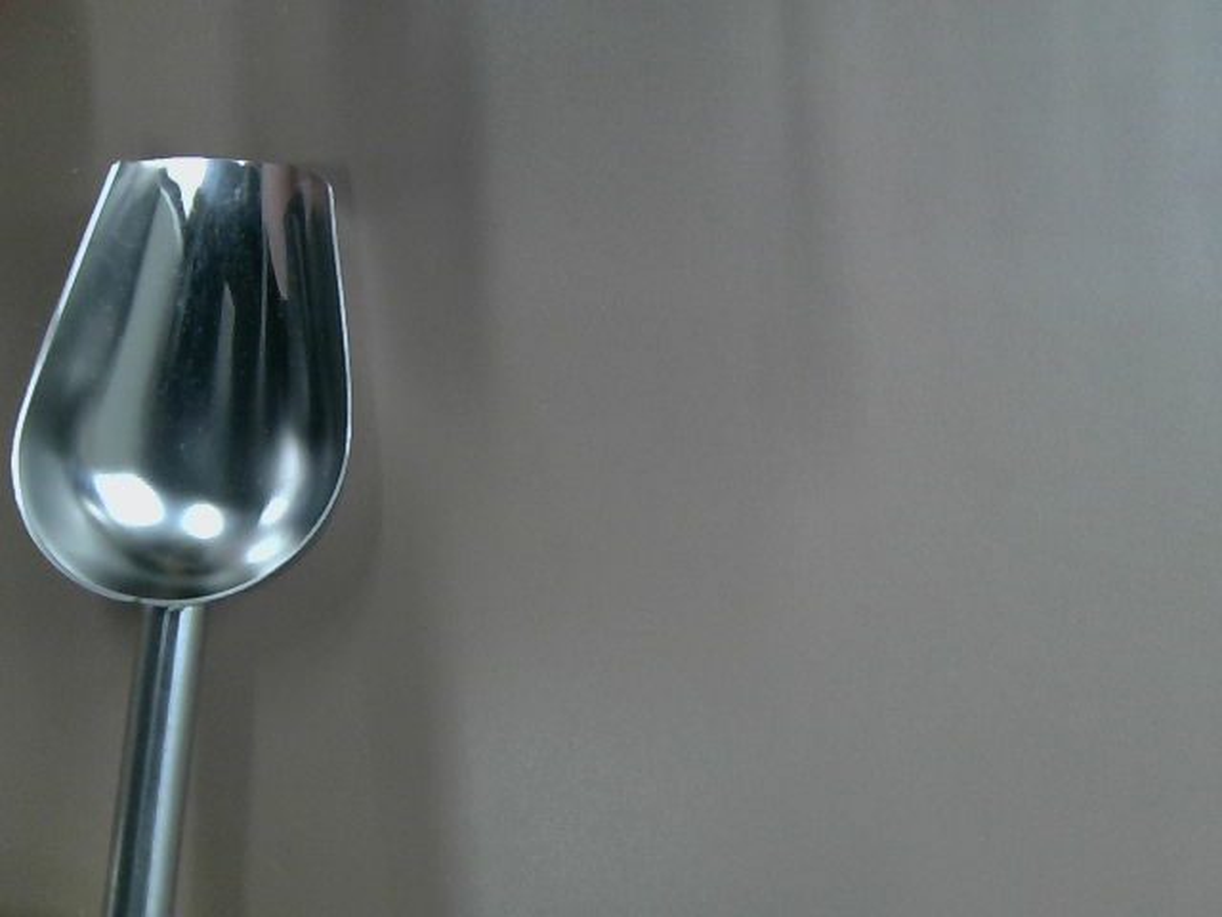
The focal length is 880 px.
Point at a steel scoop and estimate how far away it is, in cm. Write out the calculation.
Pixel: (180, 447)
Endpoints: (12, 470), (274, 569)
Size in the image = √((274 - 12)² + (569 - 470)²) = 280 px
Physical size ≈ 8.0 cm
Distance = focal length × physical size / size in the image = 880 × 8.0 / 280 = 25.1 cm
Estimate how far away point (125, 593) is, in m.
0.257
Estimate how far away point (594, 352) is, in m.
0.307
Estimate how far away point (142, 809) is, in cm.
24.9
